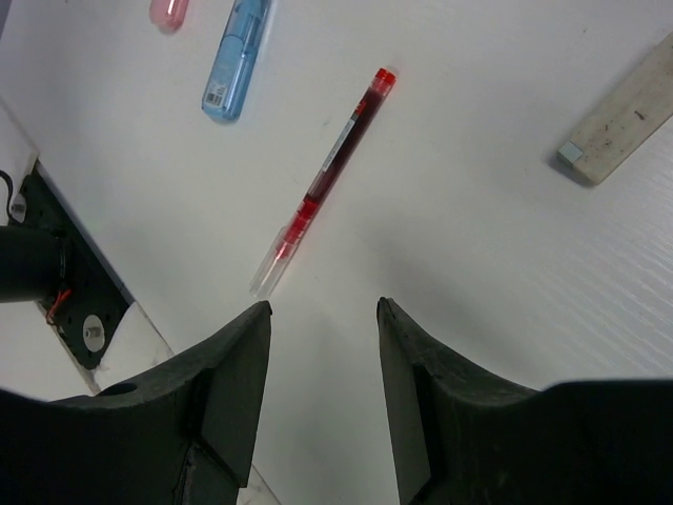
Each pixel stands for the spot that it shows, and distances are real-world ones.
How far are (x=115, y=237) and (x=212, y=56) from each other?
0.161m

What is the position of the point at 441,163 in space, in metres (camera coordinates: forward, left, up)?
(0.193, -0.048, 0.043)

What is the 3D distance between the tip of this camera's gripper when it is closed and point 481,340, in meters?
0.078

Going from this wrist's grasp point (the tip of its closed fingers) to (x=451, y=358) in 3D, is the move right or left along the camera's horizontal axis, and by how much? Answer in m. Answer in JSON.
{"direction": "right", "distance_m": 0.030}

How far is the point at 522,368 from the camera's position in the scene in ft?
0.570

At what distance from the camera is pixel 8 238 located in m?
0.314

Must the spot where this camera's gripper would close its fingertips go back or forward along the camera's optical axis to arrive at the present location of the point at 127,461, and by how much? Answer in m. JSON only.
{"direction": "back", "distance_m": 0.095}

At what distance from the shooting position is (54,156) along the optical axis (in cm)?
38.0

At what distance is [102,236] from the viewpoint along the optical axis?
33.8 cm

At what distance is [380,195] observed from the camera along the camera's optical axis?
20.9cm

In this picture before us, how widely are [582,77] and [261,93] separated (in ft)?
0.561

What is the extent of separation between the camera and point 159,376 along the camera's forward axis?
0.082m

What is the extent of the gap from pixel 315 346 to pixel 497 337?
0.316ft

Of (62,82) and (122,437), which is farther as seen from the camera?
(62,82)

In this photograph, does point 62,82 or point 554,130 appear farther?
point 62,82

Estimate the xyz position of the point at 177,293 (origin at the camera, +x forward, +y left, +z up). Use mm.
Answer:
(289, 113, -26)

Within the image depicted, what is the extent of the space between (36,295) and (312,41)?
29.8cm

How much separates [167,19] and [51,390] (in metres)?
0.339

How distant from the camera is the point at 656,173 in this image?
0.494 ft

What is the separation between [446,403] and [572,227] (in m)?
0.133

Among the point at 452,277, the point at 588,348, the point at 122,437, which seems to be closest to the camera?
the point at 122,437

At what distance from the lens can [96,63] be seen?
346 mm

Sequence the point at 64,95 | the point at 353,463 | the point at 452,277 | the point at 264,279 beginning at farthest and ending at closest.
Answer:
1. the point at 64,95
2. the point at 264,279
3. the point at 353,463
4. the point at 452,277

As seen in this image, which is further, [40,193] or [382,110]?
[40,193]

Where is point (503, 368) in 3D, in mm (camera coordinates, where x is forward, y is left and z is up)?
(178, -71, -49)

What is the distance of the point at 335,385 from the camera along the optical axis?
0.221 m

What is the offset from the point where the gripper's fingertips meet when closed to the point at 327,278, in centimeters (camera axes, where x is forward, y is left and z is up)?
(7.6, 0.1, 0.7)
